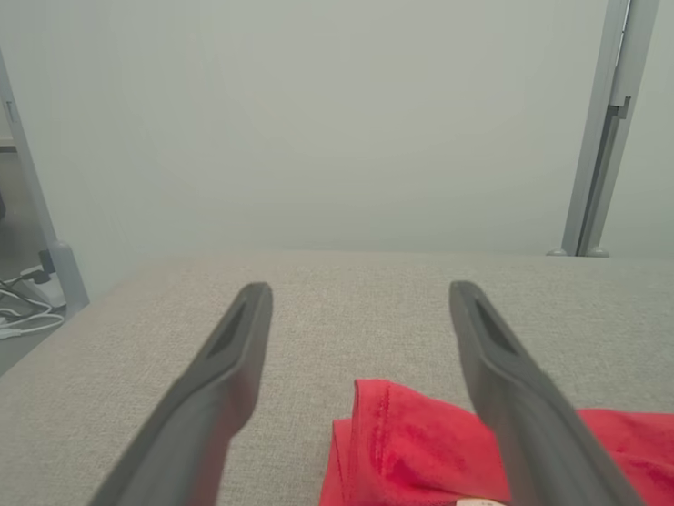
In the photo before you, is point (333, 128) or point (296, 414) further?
point (333, 128)

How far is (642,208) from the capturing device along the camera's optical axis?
737mm

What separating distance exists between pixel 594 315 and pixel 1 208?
2.037m

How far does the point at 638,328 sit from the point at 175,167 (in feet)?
2.395

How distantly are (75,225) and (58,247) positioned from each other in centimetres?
6.9

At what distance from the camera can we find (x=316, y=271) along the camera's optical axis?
47.0cm

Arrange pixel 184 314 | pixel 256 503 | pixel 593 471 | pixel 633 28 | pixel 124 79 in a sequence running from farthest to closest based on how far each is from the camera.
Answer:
pixel 124 79 > pixel 633 28 > pixel 184 314 > pixel 256 503 > pixel 593 471

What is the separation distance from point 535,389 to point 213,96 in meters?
0.752

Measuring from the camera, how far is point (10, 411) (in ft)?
1.040

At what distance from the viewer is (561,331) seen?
0.334 meters

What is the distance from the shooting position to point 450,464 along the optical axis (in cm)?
20.1

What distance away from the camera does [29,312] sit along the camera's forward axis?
3.919 feet

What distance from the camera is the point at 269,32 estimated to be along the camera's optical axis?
0.674 meters

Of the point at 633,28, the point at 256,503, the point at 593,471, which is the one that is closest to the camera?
the point at 593,471

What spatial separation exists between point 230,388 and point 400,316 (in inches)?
11.88

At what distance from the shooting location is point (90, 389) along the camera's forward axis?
1.070ft

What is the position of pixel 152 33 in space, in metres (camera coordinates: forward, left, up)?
(0.697, 0.286, 0.341)

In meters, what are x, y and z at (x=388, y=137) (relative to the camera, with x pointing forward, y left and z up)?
(0.727, -0.087, 0.188)

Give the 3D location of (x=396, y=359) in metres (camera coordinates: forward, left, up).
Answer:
(0.318, -0.043, -0.076)

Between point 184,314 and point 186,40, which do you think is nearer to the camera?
point 184,314

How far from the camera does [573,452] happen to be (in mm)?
62

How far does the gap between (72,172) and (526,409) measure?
93.2cm

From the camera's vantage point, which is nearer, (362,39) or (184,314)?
(184,314)
